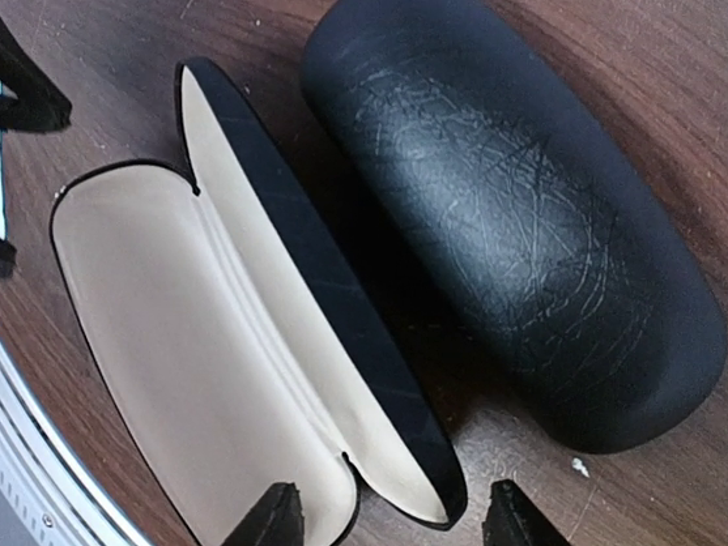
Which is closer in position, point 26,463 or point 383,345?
point 383,345

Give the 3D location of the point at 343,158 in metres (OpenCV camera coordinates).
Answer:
(-0.007, -0.040, 0.151)

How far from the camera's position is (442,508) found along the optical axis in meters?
0.095

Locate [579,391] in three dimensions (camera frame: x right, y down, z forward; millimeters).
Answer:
(53, 30, 98)

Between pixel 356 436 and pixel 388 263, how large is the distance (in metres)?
0.057

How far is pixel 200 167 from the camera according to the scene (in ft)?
0.460

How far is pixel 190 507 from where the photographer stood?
0.374 feet

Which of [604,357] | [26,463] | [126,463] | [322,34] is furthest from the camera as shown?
[26,463]

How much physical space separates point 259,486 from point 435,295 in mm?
85

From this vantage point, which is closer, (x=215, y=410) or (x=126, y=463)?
(x=215, y=410)

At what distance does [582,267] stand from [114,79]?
0.725 feet

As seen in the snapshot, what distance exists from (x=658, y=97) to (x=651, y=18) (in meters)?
0.031

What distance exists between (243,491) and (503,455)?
8.6 cm

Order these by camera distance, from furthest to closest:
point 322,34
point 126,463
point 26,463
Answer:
1. point 26,463
2. point 126,463
3. point 322,34

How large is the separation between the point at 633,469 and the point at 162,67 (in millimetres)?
252

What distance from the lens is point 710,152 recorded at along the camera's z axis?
4.41 inches

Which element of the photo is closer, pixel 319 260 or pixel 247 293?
pixel 319 260

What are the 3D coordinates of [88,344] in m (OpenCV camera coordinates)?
(-0.089, 0.023, 0.123)

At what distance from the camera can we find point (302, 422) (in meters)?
0.148

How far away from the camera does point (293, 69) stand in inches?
6.10

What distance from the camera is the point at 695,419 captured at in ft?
0.381

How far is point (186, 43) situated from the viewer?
0.170m

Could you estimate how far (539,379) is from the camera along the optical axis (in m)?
0.103
